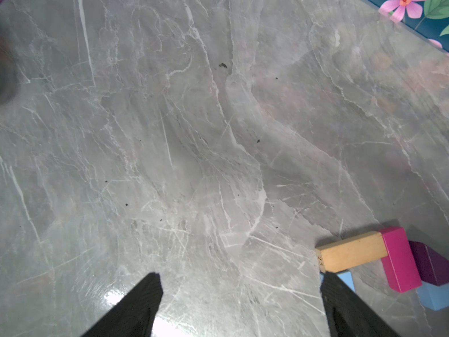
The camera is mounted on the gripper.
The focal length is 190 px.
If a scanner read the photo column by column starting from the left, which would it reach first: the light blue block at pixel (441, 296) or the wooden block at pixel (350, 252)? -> The wooden block.
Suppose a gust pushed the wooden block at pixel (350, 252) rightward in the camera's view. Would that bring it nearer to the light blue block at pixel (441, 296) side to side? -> Yes.
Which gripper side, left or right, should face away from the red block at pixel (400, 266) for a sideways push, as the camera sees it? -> Left.
